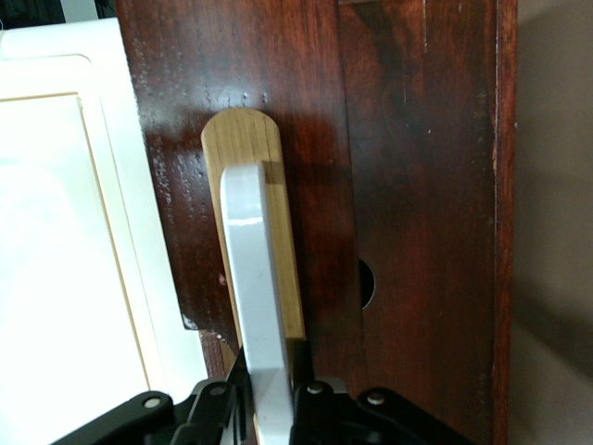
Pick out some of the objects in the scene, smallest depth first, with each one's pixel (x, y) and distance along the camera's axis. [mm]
1. light wooden strip: [233, 136]; 131 mm
2. dark brown wooden cabinet: [395, 119]; 206 mm
3. white panel door: [90, 314]; 229 mm

